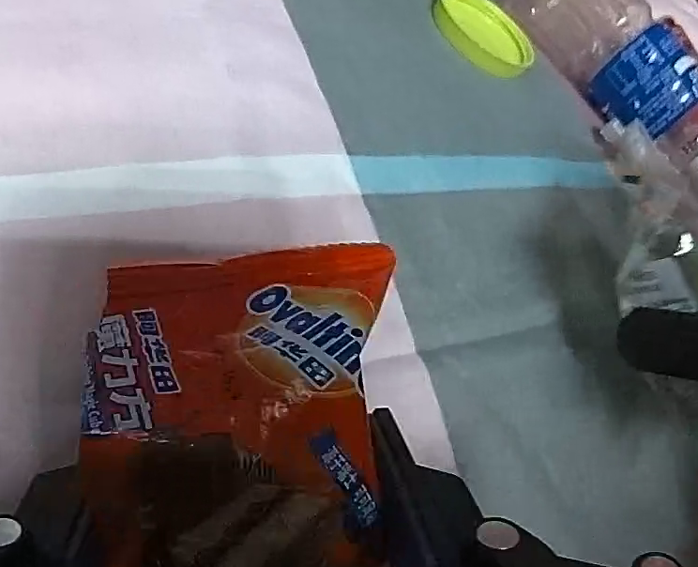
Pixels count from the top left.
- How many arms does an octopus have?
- An octopus has eight arms.
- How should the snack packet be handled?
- Grip it gently so the wrapper doesn't tear and the food inside isn't crushed.
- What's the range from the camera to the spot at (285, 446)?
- Looks like 3.8 inches.
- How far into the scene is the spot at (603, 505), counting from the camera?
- About 7.0 inches.
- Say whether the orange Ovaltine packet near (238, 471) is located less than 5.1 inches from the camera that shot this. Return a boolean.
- true
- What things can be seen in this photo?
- Ovaltine packet, plastic bottle, yellow-green lid, cloth, black gripper parts
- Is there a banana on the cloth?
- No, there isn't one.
